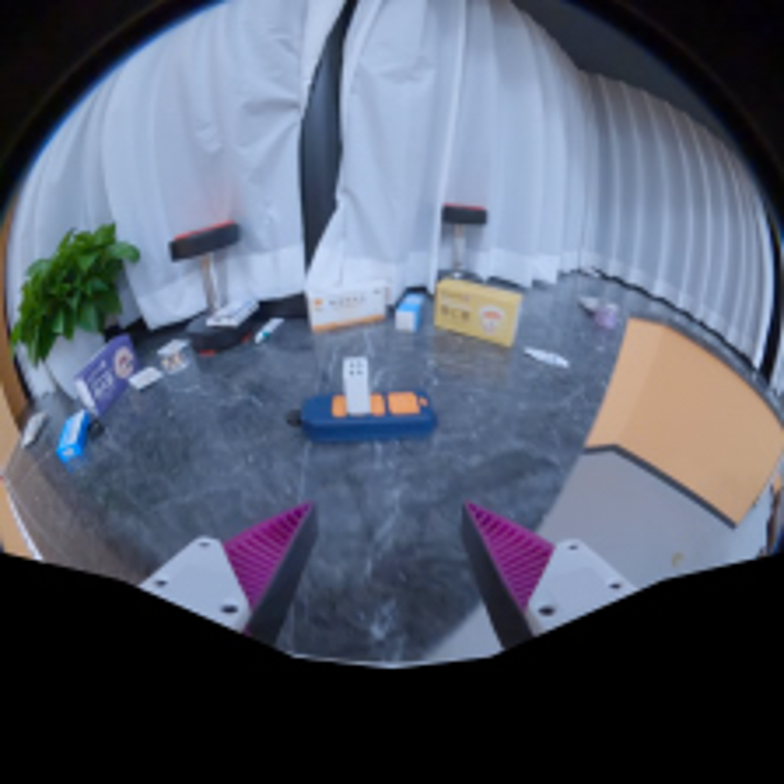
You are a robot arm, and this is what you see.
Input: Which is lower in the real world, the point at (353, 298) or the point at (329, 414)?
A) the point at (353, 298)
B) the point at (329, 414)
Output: B
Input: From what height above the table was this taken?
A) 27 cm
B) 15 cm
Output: A
